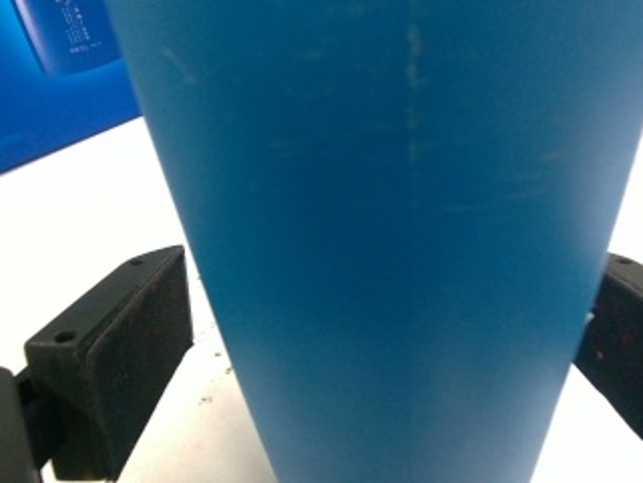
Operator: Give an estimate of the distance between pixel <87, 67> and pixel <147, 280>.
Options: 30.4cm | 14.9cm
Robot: 30.4cm
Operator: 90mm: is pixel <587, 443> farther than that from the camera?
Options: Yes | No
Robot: Yes
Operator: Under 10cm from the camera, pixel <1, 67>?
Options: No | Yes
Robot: No
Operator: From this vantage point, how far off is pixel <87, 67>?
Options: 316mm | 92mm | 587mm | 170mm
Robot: 316mm
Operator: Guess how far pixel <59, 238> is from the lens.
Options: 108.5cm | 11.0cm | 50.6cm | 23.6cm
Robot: 23.6cm
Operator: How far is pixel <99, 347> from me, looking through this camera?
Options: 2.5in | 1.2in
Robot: 2.5in
